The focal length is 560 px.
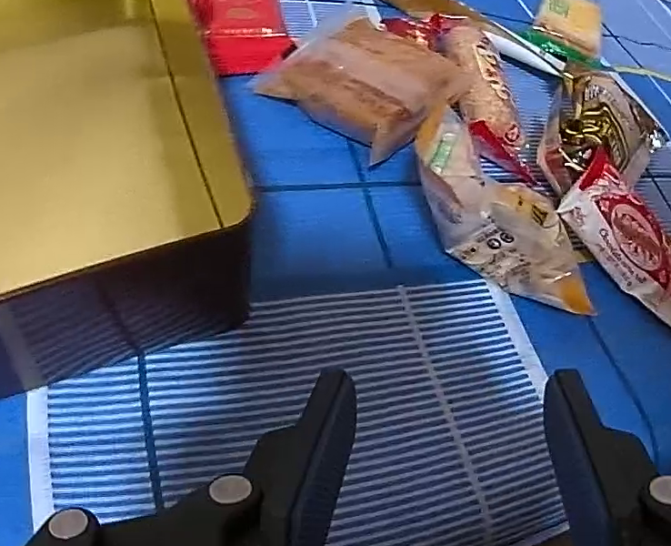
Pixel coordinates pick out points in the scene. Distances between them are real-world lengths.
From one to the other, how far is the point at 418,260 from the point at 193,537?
16.0cm

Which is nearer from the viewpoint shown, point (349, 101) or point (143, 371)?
point (143, 371)

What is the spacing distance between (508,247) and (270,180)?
0.324 feet

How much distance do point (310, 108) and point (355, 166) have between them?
3.3 cm

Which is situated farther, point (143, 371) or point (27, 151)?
point (27, 151)

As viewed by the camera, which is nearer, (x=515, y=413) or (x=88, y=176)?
(x=515, y=413)

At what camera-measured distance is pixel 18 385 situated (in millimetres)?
152

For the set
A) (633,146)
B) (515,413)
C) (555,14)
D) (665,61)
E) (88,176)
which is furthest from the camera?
(665,61)

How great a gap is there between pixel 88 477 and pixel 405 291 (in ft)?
0.42

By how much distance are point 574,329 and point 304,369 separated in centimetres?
11.0

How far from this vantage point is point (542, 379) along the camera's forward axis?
0.19 m

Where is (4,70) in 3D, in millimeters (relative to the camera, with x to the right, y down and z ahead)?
(-174, -95, 235)

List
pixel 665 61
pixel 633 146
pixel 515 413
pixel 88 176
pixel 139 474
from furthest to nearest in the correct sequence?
pixel 665 61 > pixel 633 146 > pixel 88 176 > pixel 515 413 > pixel 139 474

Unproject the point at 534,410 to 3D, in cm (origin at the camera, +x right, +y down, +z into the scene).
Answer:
(6.9, 5.0, 18.6)

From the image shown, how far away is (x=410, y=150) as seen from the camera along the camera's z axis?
25.1 cm

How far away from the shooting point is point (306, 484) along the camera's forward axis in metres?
0.09

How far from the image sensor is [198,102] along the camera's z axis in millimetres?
203

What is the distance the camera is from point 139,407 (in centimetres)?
16.4

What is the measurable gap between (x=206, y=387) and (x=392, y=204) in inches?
4.29

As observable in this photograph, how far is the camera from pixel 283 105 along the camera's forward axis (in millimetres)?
253

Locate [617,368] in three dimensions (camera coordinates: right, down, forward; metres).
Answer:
(0.112, 0.040, 0.203)

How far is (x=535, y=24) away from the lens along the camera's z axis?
0.33 m

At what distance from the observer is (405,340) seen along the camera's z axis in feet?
0.64
